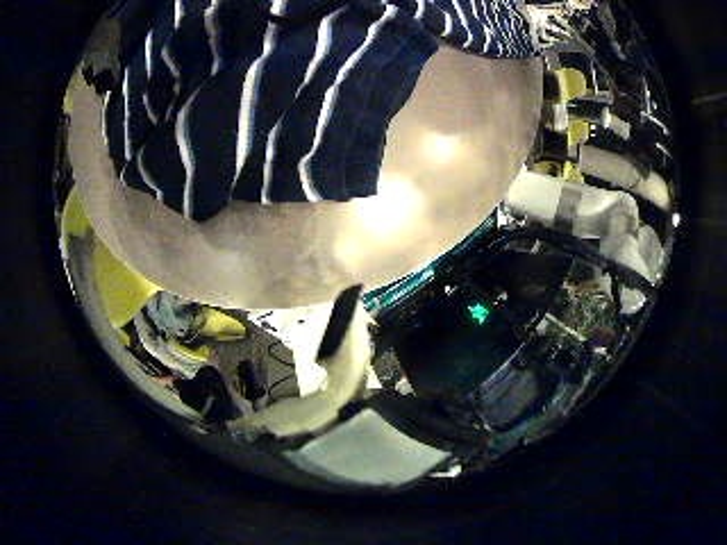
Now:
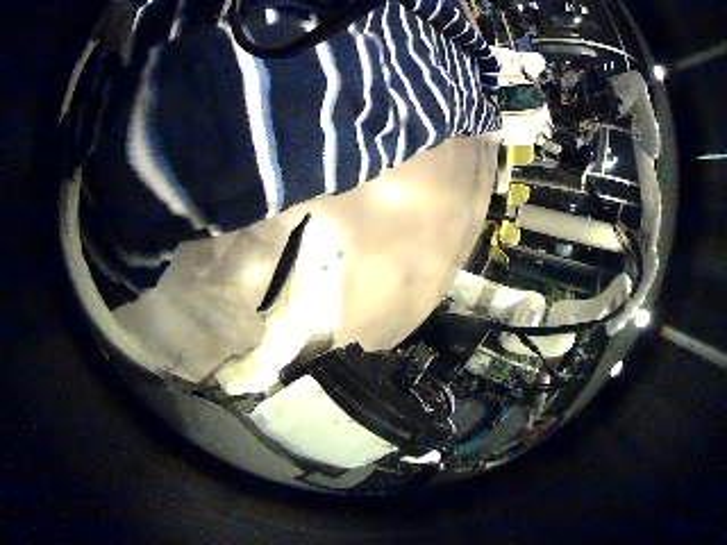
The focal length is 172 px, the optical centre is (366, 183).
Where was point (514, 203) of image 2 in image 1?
[574, 142]
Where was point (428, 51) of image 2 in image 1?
out of view
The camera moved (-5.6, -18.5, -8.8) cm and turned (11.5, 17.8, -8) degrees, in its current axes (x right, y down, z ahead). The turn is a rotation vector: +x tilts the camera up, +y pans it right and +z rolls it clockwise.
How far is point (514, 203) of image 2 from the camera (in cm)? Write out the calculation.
Same point in image 1: (574, 142)
Lens distortion: too large to triangulate
Depth by eye ≈ 255.0 cm
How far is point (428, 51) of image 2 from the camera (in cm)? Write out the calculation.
Same point in image 1: out of view, so can't triangulate
Depth by eye ≈ 15.0 cm
